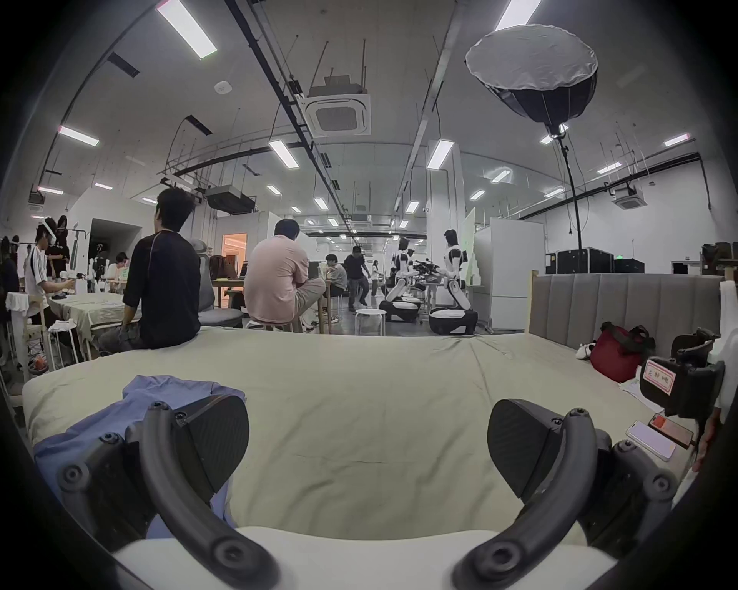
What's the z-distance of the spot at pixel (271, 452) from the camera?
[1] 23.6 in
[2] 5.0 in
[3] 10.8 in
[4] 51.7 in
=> 3
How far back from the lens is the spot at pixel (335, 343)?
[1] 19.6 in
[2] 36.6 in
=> 2
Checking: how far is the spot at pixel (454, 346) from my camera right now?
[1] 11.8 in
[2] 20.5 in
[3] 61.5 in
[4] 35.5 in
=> 4
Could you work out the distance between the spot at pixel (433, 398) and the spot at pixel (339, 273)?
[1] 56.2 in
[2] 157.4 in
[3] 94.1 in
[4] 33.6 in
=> 2
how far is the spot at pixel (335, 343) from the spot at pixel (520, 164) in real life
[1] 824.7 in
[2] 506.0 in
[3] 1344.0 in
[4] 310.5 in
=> 4
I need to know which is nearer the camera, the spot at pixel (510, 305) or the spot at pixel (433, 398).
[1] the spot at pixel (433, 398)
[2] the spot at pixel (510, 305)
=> 1
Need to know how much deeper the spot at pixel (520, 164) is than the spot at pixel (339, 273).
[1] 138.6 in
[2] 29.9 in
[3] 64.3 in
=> 2
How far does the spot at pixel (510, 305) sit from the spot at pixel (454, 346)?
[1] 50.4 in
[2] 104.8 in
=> 2
